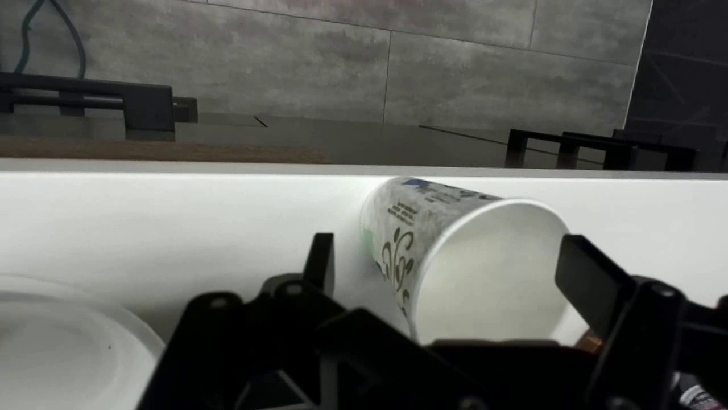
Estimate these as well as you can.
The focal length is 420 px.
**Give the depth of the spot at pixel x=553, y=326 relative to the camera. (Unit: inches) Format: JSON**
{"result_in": 8.4}

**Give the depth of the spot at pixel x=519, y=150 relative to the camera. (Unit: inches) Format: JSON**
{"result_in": 26.0}

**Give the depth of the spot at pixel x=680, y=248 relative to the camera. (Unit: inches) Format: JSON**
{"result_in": 15.6}

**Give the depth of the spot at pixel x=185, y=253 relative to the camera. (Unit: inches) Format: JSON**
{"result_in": 9.9}

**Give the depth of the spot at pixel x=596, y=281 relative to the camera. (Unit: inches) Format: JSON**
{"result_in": 5.2}

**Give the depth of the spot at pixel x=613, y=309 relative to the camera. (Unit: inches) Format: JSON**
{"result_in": 4.9}

